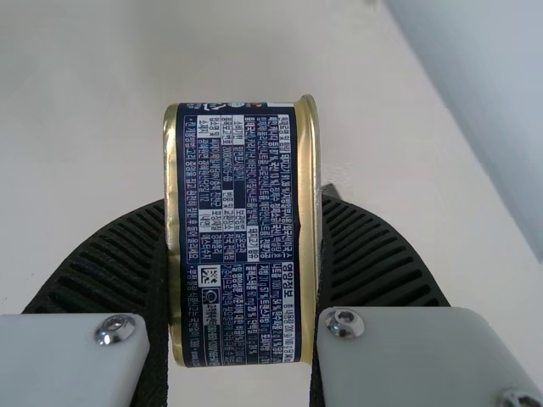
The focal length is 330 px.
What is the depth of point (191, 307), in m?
0.093
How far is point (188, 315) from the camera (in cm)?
9.3
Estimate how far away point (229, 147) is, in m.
0.094
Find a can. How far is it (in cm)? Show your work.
Pixel: (242, 165)
Edge pixels: (239, 103), (247, 364)
Size in pixels = sqrt((247 - 239)^2 + (364 - 103)^2) = 261 px
Real size ≈ 7.5 cm
Distance from the camera = focal length * real size / size in pixels = 330 * 7.5 / 261 = 9.5 cm
